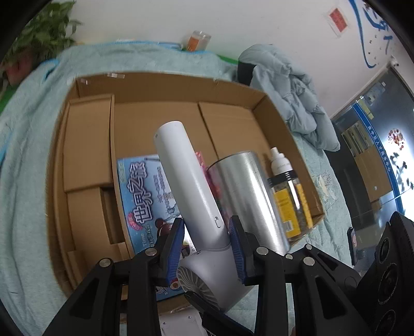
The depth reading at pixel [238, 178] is 21 cm.
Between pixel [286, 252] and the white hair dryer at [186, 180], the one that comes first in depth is the white hair dryer at [186, 180].
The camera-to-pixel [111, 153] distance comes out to 17 cm.
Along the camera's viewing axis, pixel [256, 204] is 20 cm out.
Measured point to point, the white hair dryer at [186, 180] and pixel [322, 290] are 11 cm apart.
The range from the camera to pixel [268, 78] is 39 cm.
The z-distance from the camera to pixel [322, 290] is 5 cm.
